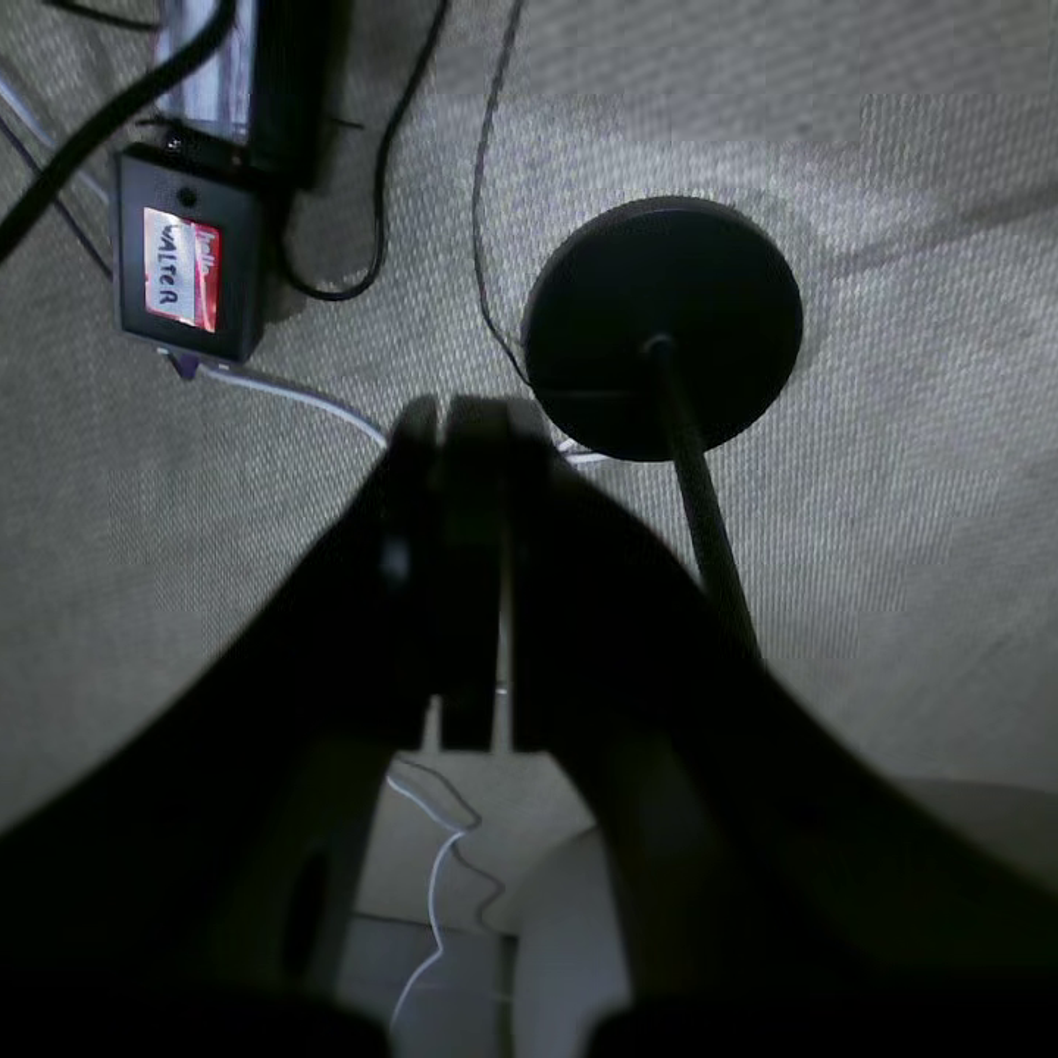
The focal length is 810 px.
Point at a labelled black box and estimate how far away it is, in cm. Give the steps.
Pixel: (190, 272)
Edge pixels: (190, 166), (190, 351)
Apparent size = 351 - 166 = 185 px
Real size: about 12.2 cm
Depth = focal length * real size / apparent size = 810 * 12.2 / 185 = 53.4 cm
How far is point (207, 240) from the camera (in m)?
0.514
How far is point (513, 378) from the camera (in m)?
0.647
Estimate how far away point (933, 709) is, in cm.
90.9
